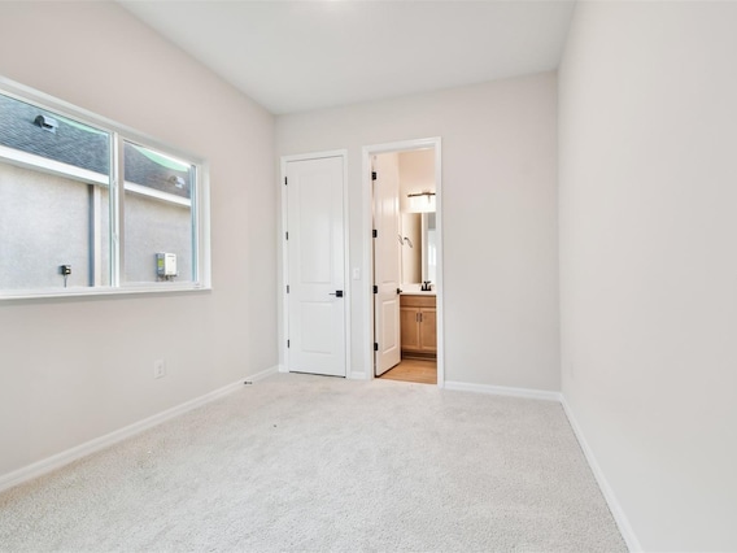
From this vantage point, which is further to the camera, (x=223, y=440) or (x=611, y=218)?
(x=223, y=440)

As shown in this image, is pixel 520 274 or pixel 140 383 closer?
pixel 140 383

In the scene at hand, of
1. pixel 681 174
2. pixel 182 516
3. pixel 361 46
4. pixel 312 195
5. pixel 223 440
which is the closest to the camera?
pixel 681 174

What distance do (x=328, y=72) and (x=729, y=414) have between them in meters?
3.35

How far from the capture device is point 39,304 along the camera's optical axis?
2.02m

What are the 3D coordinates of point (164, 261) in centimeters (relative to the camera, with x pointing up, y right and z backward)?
(11, -156, -287)

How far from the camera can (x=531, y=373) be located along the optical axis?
3216mm

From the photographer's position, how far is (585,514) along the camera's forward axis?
1.61m

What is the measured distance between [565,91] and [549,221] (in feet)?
3.26

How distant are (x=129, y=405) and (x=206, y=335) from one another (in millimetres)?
789

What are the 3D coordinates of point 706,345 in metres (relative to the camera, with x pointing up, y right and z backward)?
(-0.17, 0.82, -0.90)

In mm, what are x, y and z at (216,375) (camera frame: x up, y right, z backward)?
(-857, -1314, -3243)

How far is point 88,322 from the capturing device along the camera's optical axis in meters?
2.26

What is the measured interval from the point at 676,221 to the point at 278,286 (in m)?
3.57

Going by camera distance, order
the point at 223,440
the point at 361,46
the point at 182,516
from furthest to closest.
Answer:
the point at 361,46 > the point at 223,440 > the point at 182,516

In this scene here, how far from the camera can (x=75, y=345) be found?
2.19 meters

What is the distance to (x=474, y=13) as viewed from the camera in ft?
8.12

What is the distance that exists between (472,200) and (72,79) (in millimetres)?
2955

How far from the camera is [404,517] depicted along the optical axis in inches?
63.4

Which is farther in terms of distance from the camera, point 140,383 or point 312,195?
point 312,195

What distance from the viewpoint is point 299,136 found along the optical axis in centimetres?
399

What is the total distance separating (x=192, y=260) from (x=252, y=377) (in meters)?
1.28

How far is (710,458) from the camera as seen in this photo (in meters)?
0.88
